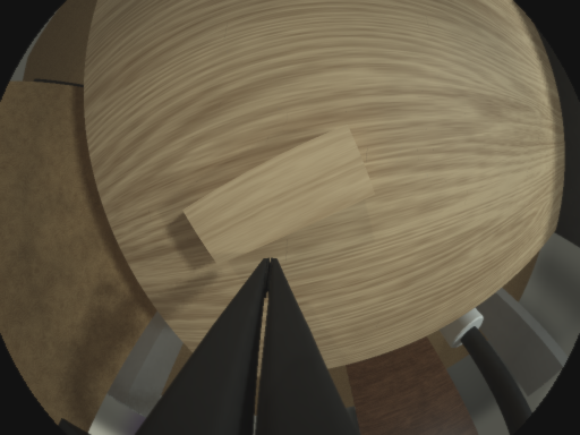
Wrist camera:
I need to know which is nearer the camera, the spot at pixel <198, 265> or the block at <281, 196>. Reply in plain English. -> The block at <281, 196> is closer.
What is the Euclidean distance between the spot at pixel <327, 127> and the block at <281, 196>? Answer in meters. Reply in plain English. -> I get 0.065 m.
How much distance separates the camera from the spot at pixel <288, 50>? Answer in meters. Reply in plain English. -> 0.111 m from the camera.
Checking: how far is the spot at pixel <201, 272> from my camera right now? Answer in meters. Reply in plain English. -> The depth is 0.173 m.
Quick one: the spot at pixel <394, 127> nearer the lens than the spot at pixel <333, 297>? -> yes
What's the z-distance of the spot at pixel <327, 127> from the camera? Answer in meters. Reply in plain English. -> 0.133 m or so.
